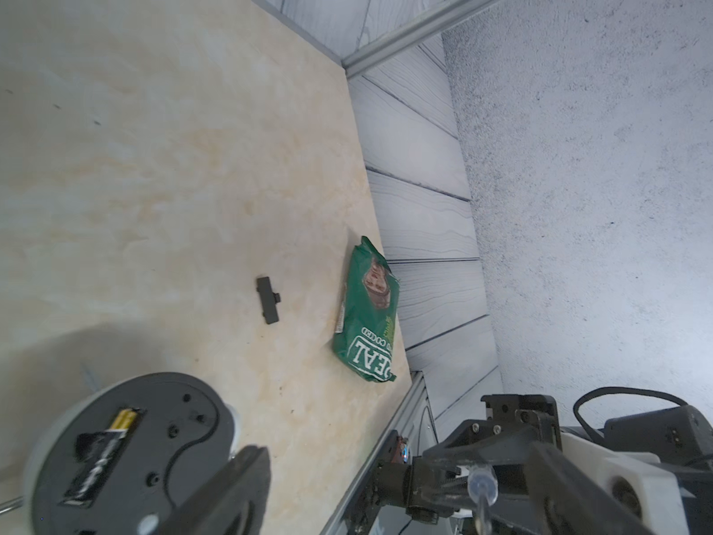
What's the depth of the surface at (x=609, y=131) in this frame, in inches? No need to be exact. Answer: About 25 inches from the camera.
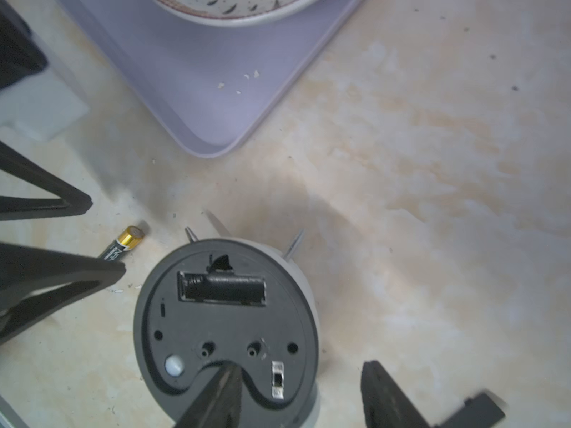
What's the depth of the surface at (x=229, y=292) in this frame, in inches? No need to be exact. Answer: About 5 inches from the camera.
